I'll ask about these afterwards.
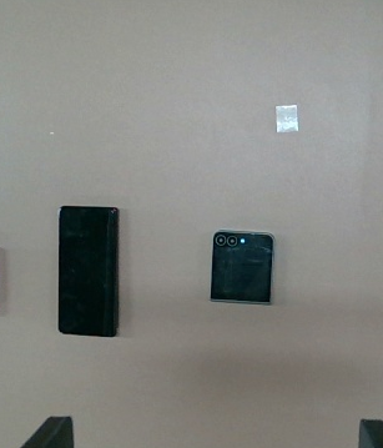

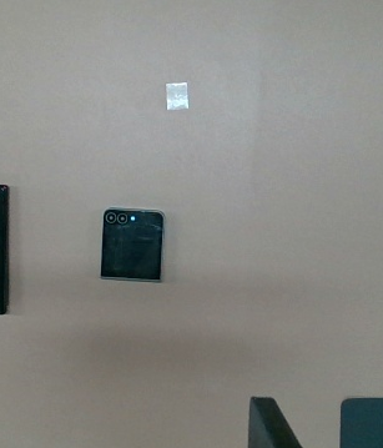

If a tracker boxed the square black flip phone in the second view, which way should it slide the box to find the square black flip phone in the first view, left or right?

Right

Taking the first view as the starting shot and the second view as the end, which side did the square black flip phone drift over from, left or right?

Right

